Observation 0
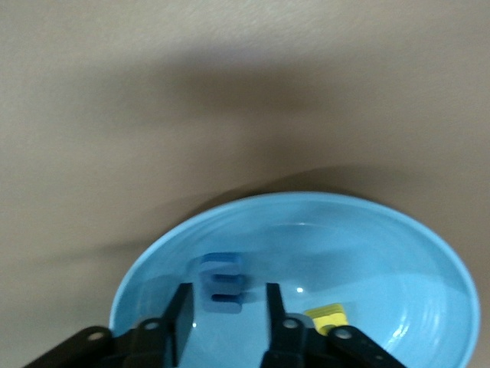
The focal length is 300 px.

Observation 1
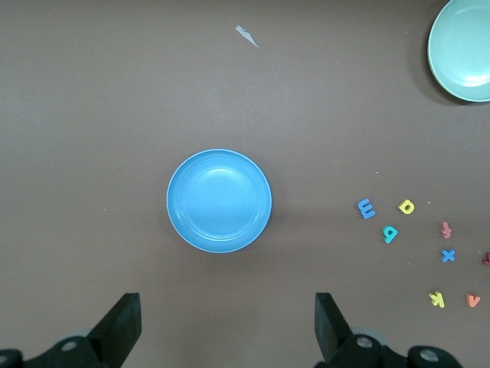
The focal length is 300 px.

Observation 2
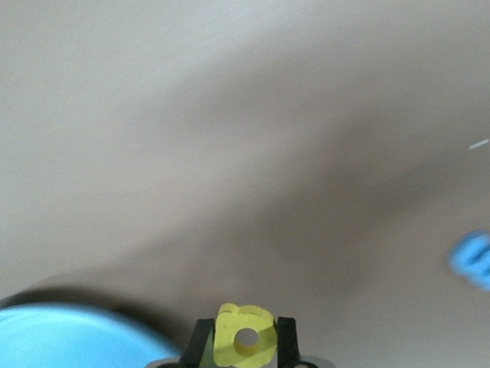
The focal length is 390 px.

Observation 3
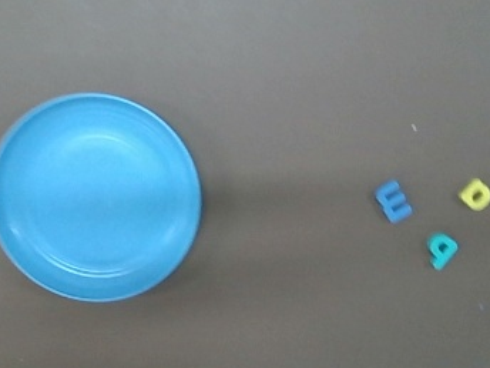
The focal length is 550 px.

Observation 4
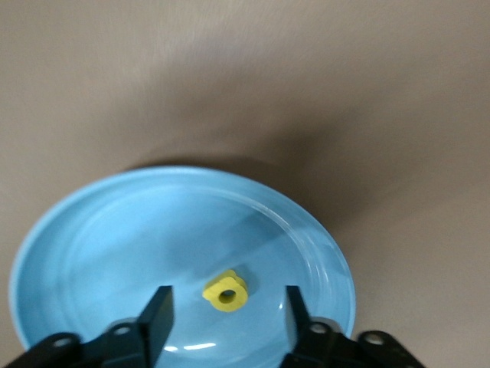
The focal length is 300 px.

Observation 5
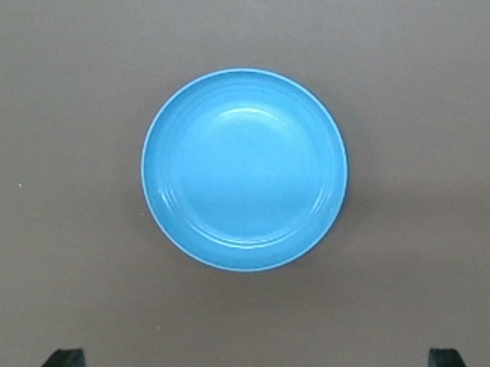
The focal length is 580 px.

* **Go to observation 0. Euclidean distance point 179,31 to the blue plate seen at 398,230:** 5.3 inches
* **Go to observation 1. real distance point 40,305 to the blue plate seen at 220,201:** 17.2 inches
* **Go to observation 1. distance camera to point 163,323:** 24.2 inches
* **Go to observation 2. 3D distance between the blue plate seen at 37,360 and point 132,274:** 3.8 inches
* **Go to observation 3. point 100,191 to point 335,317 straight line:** 10.6 inches
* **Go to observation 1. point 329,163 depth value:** 22.6 inches
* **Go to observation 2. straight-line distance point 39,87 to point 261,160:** 5.0 inches
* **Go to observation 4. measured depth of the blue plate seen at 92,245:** 6.9 inches
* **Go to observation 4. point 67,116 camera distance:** 6.1 inches
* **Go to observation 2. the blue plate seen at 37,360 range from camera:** 10.5 inches
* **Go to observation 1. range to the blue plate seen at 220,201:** 22.8 inches
